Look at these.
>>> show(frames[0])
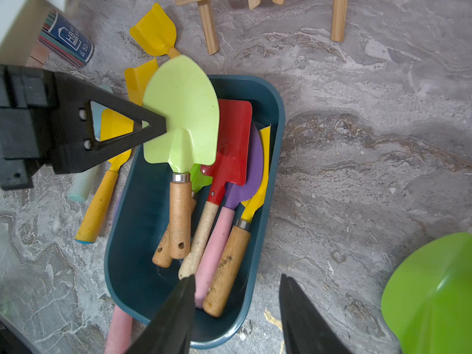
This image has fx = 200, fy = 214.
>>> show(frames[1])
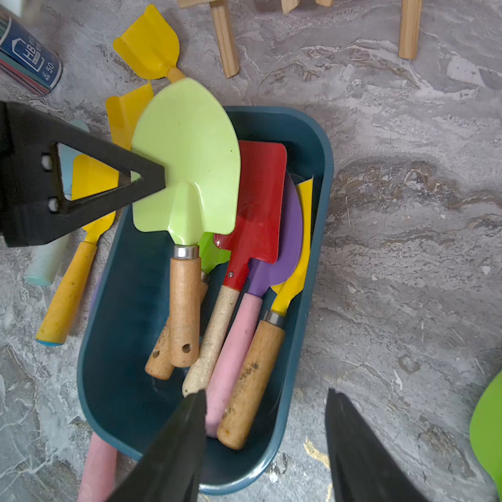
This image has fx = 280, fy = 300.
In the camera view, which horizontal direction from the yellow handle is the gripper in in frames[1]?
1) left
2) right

2

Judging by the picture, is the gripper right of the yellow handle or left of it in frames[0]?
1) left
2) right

2

